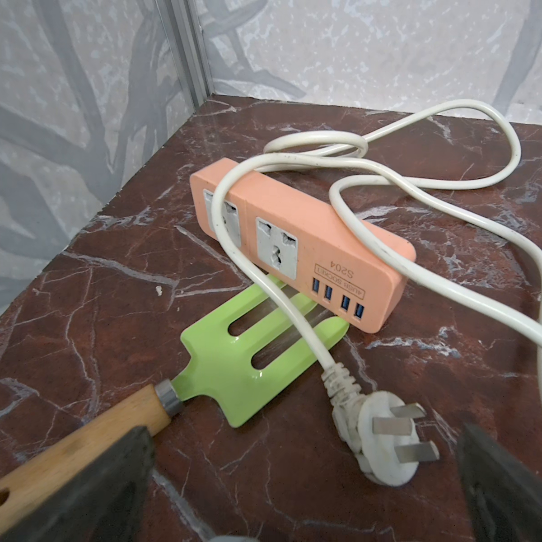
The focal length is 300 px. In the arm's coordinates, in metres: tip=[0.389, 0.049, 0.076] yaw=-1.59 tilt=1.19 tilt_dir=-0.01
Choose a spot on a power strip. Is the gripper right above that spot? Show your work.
Power strip: pixel (286, 228)
Where the gripper would land: (308, 480)
Offset right in the picture ≈ -0.010 m
Offset up in the picture ≈ 0.112 m
Picture right, in the arm's axes = (cos(yaw), sin(yaw)) = (cos(-1.59), sin(-1.59)) = (-0.019, -1.000)
Picture up, in the arm's axes = (-sin(yaw), cos(yaw)) = (1.000, -0.019)
Move = offset right · picture right + offset up · picture up = -0.010 · (-0.019, -1.000) + 0.112 · (1.000, -0.019) = (0.112, 0.008) m
Target = tip + move = (0.389, 0.049) + (0.112, 0.008) = (0.501, 0.057) m
Distance to move = √(0.112² + 0.008²) = 0.112 m
Lined up (within 0.02 m)? 0.112 ≥ 0.02, so no
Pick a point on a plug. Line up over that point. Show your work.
Plug: pixel (373, 420)
Where the gripper would land: (308, 480)
Offset right in the picture ≈ 0.030 m
Offset up in the picture ≈ 0.016 m
Picture right, in the arm's axes = (cos(yaw), sin(yaw)) = (cos(-1.59), sin(-1.59)) = (-0.019, -1.000)
Picture up, in the arm's axes = (-sin(yaw), cos(yaw)) = (1.000, -0.019)
Move = offset right · picture right + offset up · picture up = 0.030 · (-0.019, -1.000) + 0.016 · (1.000, -0.019) = (0.015, -0.030) m
Target = tip + move = (0.389, 0.049) + (0.015, -0.030) = (0.404, 0.019) m
Distance to move = √(0.015² + (-0.030)²) = 0.034 m
Lined up already (within 0.02 m)? 0.034 ≥ 0.02, so no
